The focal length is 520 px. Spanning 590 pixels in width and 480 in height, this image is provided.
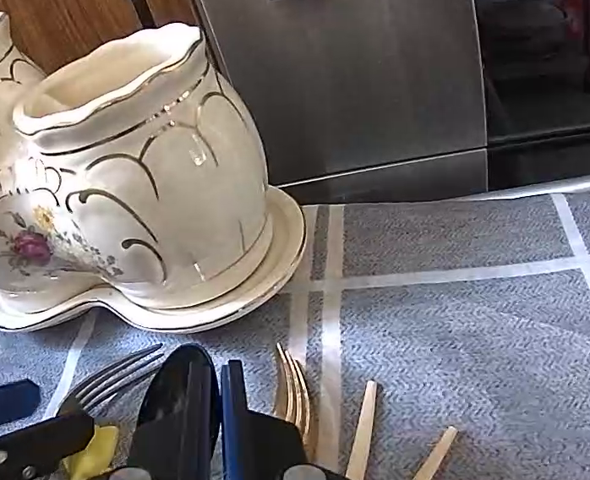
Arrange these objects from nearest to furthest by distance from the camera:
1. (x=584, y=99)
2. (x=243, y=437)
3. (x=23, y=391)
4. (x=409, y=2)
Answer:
1. (x=243, y=437)
2. (x=23, y=391)
3. (x=409, y=2)
4. (x=584, y=99)

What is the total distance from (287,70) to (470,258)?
229 mm

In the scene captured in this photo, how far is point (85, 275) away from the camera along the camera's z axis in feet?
0.742

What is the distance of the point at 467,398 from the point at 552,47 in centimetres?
32.6

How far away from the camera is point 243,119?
0.197 meters

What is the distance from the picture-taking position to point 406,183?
452 mm

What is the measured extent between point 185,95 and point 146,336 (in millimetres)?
120

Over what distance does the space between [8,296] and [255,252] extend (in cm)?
13.2

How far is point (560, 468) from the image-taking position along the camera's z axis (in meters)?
0.144

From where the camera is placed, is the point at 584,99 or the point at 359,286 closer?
the point at 359,286

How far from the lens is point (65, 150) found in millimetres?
164

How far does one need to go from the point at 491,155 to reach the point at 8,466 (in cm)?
42.7

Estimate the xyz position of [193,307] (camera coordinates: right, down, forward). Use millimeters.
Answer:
(-42, 28, 213)

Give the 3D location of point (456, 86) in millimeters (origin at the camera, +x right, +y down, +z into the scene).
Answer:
(133, -122, 393)

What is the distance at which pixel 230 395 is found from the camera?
102 millimetres

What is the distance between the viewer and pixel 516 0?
13.61 inches

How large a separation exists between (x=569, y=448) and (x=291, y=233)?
5.79 inches

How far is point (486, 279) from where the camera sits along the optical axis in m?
0.216

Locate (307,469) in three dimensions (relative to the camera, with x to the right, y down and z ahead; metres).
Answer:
(0.003, 0.038, 0.081)

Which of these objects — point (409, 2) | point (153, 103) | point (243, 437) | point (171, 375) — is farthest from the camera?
point (409, 2)

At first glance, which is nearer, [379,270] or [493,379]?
[493,379]

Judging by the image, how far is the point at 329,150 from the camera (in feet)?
1.427

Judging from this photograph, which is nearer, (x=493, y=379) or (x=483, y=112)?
(x=493, y=379)
